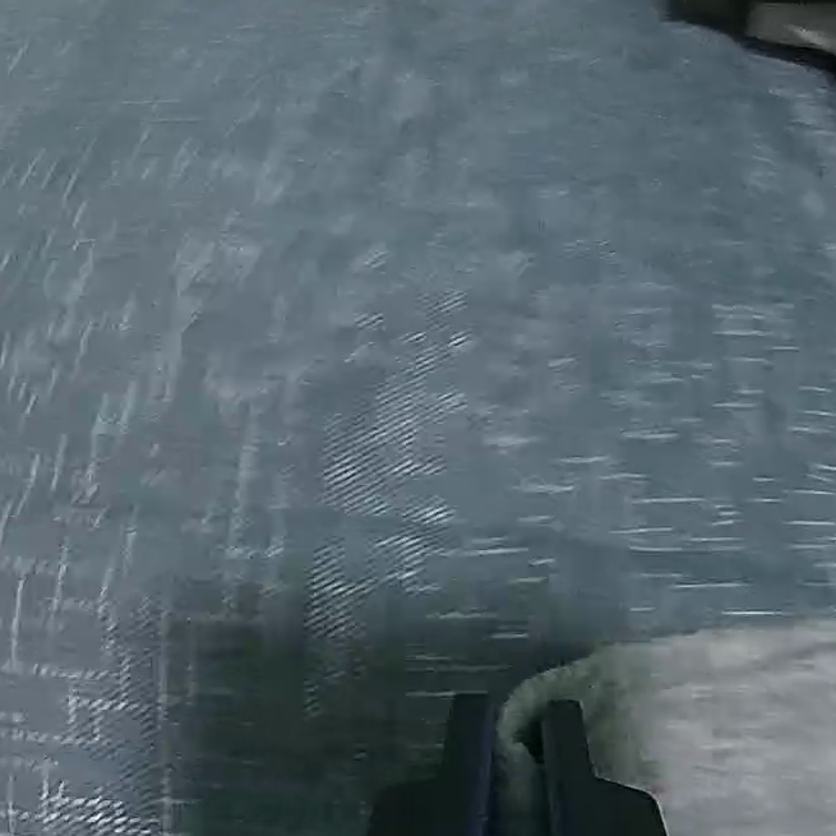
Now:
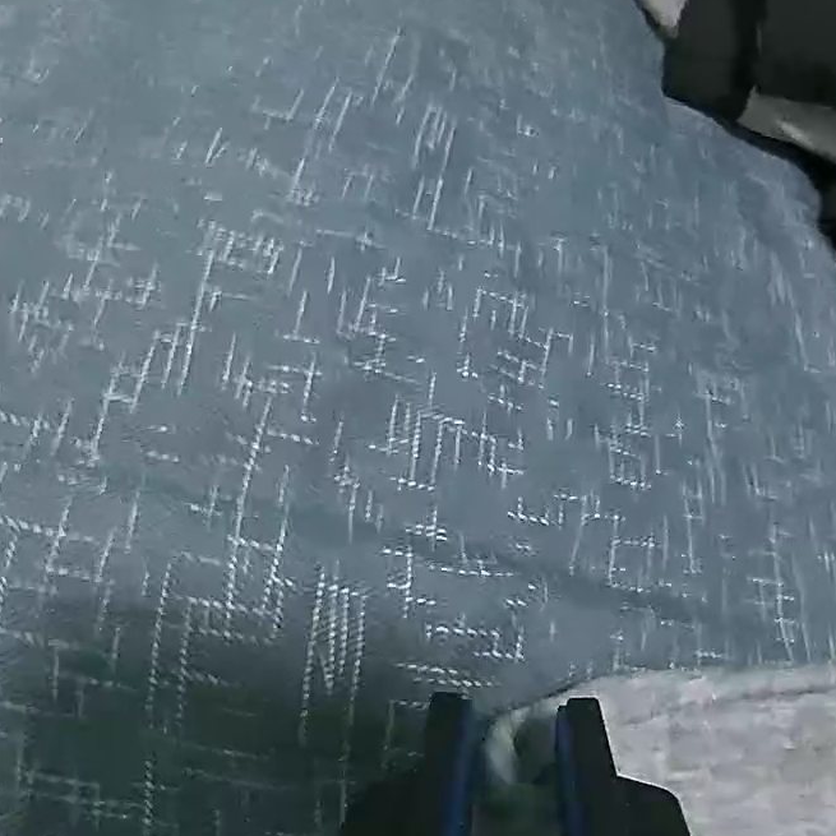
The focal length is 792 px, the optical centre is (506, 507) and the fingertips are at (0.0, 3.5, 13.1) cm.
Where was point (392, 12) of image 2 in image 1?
out of view
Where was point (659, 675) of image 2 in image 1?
[687, 641]
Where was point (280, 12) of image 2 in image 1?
[242, 11]
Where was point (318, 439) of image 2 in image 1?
[307, 438]
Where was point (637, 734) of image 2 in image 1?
[668, 705]
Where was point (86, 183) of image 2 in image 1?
[59, 221]
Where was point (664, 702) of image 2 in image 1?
[695, 669]
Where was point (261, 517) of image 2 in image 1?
[255, 525]
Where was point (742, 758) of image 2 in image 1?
[794, 719]
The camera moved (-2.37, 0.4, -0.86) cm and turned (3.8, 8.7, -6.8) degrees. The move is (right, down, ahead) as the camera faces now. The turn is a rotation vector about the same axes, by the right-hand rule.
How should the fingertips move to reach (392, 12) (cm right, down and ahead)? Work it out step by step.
Match in image 1: out of view, so can't triangulate
Estimated depth ≈ 23.1 cm
Right of the camera ≈ -3.9 cm
Down from the camera ≈ -17.0 cm
From the fingertips = (right, down, depth) - fingertips = (-3.9, -17.0, 23.1) - (0.0, 3.5, 13.1) = (-3.9, -20.5, 10.0) cm
Between the fingers? no
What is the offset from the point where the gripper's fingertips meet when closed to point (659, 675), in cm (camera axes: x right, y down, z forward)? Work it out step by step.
Match in image 1: (687, 641)
Lens distortion: small
With the camera's turn undone = (687, 641) rotated by (-3.8, -8.7, 6.8) degrees = (546, 706)
Shift in x = 546 - 659 = -113 px
Pixels from centre = 546 - 506 = 40 px
Depth = (focal length * move right - pixels from centre * move ahead) / shift = (792 * (-2.37) - 40 * (-0.86)) / (-113) = (-1877.04 - (-34.4)) / (-113) = -1842.64 / (-113) = 16.3 cm
Right of the camera ≈ 3.3 cm
Down from the camera ≈ 3.6 cm
From the fingertips = (right, down, depth) - fingertips = (3.3, 3.6, 16.3) - (0.0, 3.5, 13.1) = (3.3, 0.1, 3.2) cm
Between the fingers? no
